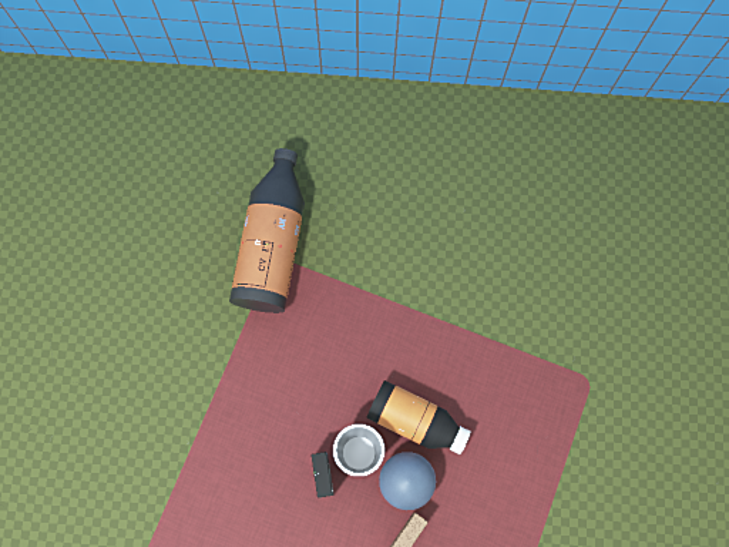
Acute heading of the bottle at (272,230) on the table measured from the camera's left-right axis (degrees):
81°
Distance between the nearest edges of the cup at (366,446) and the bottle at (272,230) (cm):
16.7 centimetres
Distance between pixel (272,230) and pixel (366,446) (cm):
28.6 centimetres
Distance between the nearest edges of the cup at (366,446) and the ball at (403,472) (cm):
0.7 centimetres
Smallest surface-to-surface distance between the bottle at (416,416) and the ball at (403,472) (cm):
1.2 centimetres
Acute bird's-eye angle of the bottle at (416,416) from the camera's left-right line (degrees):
26°
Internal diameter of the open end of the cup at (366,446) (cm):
5.1 centimetres
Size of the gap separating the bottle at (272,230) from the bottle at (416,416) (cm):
14.8 centimetres
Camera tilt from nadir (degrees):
14°
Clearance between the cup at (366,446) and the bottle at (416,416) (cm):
1.6 centimetres
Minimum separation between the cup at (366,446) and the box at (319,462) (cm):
1.0 centimetres
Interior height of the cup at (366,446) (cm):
7.3 centimetres
